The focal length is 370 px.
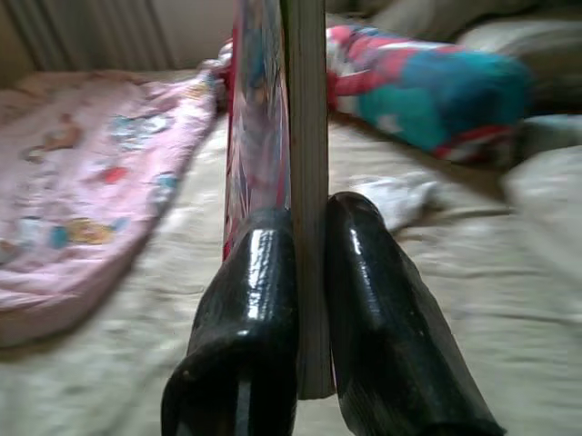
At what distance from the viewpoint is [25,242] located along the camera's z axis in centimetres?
61.8

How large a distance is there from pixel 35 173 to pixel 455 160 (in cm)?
92.3

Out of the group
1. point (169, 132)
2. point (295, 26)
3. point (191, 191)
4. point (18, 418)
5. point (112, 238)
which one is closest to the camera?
point (295, 26)

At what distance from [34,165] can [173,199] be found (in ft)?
1.388

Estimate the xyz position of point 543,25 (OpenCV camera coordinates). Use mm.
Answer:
(591, -439, 827)

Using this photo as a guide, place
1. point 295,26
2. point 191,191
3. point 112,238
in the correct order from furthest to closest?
point 191,191 → point 112,238 → point 295,26

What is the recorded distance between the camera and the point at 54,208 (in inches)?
27.77

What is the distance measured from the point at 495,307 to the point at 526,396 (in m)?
0.123

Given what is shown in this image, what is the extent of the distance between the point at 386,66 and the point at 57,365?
0.806 meters

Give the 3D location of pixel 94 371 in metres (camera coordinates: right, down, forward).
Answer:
(-0.247, 0.200, 0.461)

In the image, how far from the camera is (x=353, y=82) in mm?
865

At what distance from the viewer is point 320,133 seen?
0.081 metres

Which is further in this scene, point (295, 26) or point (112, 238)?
point (112, 238)

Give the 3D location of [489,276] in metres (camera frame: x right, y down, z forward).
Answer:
(0.298, 0.090, 0.530)

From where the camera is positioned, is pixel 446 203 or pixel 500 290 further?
pixel 446 203

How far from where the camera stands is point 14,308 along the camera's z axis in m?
0.496

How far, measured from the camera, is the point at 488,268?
541mm

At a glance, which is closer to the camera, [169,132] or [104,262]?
[104,262]

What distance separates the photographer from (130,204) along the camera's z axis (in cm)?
73.1

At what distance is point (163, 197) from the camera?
2.385ft

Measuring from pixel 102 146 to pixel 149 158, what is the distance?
0.489 feet

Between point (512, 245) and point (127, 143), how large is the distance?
899 mm

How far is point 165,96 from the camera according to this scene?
3.790 feet
